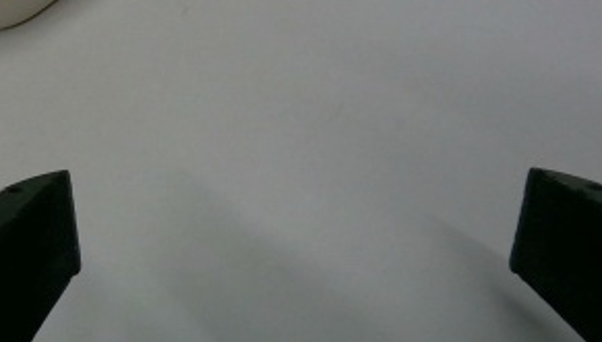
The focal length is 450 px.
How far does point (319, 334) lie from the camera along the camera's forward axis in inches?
4.12

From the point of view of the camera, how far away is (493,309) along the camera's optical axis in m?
0.106

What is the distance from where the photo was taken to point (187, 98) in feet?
0.474

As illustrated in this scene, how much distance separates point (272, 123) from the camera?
137 mm

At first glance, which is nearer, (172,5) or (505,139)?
(505,139)

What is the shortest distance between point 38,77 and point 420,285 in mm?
146

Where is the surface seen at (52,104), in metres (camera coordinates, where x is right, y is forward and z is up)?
(-0.087, 0.147, 0.023)

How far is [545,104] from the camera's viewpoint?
13.5cm

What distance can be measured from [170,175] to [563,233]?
0.315ft

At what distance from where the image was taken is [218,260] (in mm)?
115

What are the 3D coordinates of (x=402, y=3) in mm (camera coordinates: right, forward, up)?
(35, 161, 59)

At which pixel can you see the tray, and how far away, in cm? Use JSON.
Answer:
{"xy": [19, 3], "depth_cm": 16.2}

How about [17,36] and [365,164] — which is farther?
[17,36]

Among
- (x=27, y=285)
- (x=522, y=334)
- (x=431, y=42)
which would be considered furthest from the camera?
(x=431, y=42)

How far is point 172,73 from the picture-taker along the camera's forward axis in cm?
15.1

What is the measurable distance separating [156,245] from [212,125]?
41 mm

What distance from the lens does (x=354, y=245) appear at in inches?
4.54

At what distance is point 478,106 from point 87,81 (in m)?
0.129
